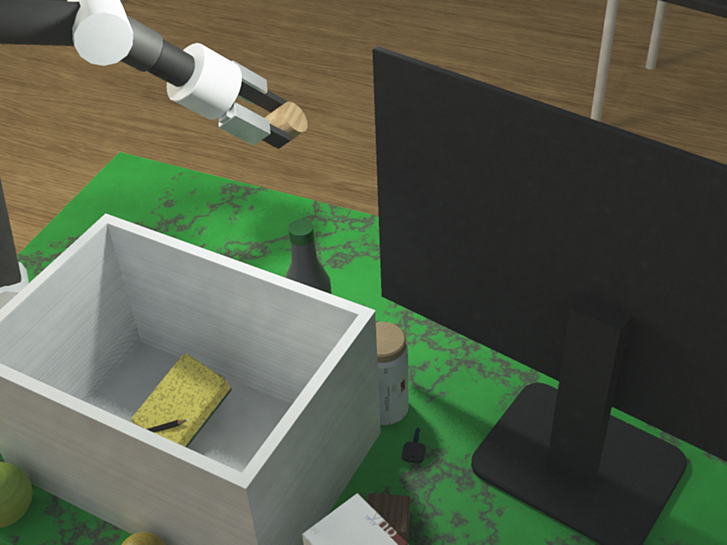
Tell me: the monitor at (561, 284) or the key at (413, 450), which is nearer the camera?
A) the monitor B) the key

A

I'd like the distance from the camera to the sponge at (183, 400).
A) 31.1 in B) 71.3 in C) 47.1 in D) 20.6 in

C

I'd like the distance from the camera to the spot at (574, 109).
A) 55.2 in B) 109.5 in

B

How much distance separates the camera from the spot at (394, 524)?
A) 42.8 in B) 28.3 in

A

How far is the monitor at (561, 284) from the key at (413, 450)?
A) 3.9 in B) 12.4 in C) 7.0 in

B

